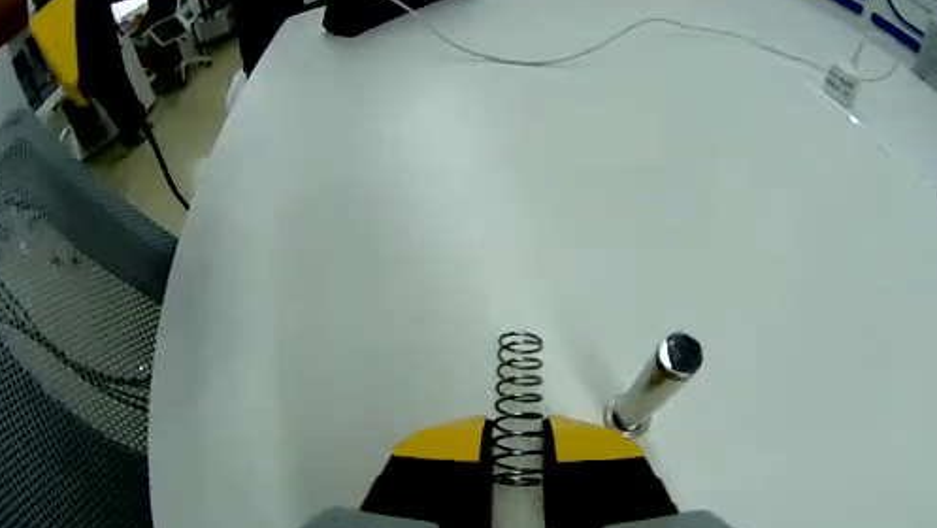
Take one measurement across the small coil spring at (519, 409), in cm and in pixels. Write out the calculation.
Real size ~ 1.7 cm
Edge pixels: (494, 409), (542, 409)
Size in the image = 542 - 494 = 48 px
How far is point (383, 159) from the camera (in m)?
0.228
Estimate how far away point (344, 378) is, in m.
0.138
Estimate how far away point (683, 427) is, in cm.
12.5
